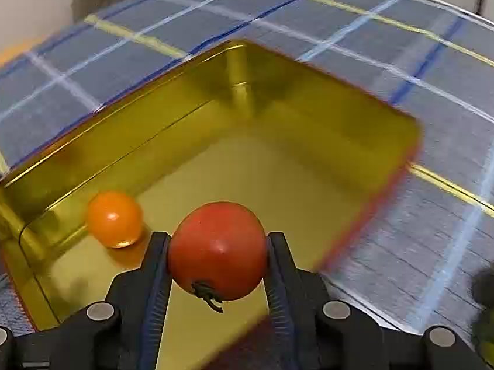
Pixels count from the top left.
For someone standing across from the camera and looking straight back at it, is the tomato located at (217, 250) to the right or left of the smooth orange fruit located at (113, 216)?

Left.

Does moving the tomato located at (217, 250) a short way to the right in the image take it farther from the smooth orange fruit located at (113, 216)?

Yes.

